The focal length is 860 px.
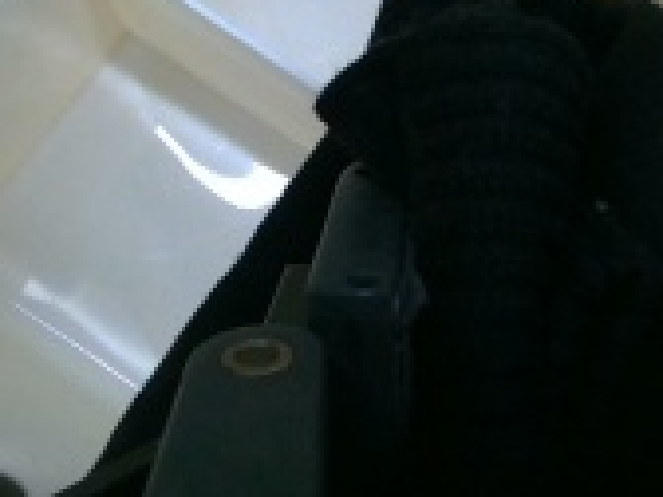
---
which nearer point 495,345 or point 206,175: Point 495,345.
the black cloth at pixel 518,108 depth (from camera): 8.1 centimetres.
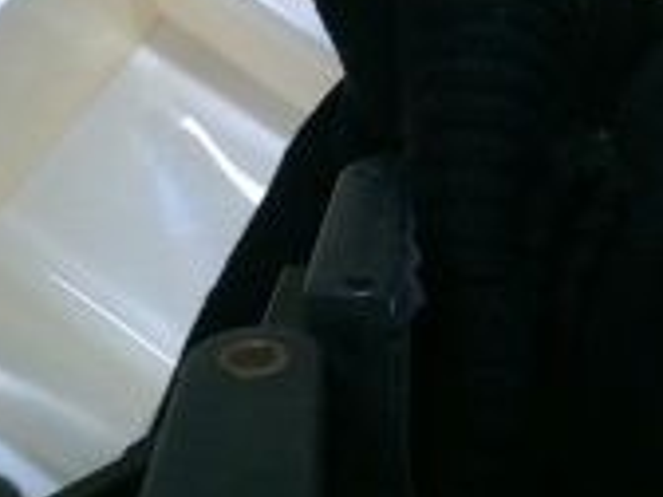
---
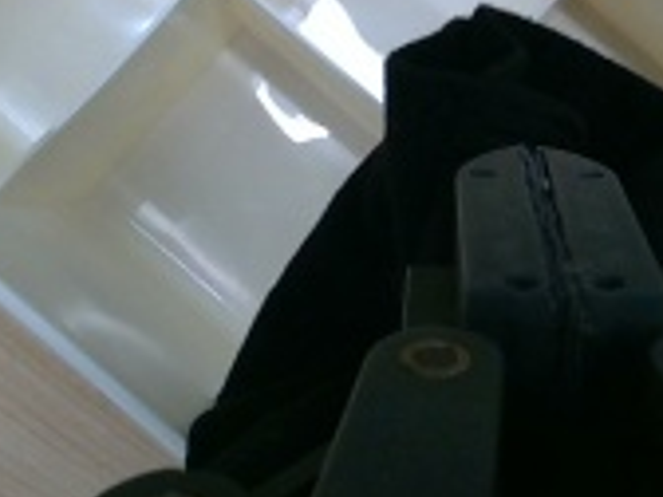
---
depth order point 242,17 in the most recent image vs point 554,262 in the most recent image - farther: Point 242,17 in the most recent image.
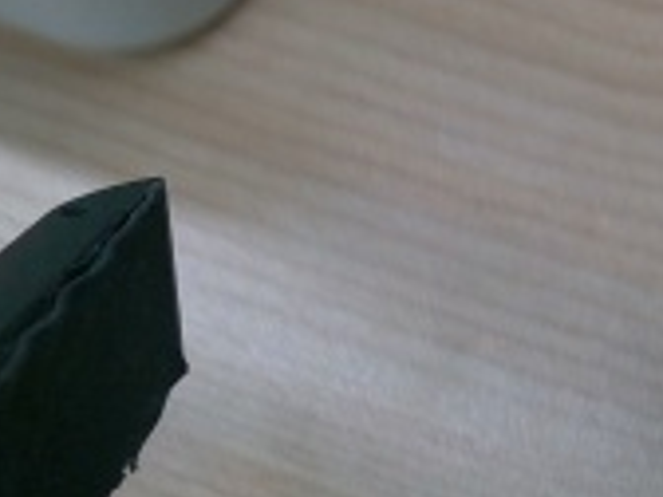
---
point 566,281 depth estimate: 13.5 centimetres.
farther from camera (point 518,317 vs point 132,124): Point 132,124.
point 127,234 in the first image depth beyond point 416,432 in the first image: 9.2 centimetres.
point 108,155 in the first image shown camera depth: 17.5 centimetres.
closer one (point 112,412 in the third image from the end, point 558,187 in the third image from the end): Point 558,187 in the third image from the end.
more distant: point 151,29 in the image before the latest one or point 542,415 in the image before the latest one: Point 151,29 in the image before the latest one.
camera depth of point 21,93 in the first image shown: 15.6 centimetres.
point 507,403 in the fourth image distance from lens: 12.9 centimetres.
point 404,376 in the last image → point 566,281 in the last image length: 3.0 centimetres.
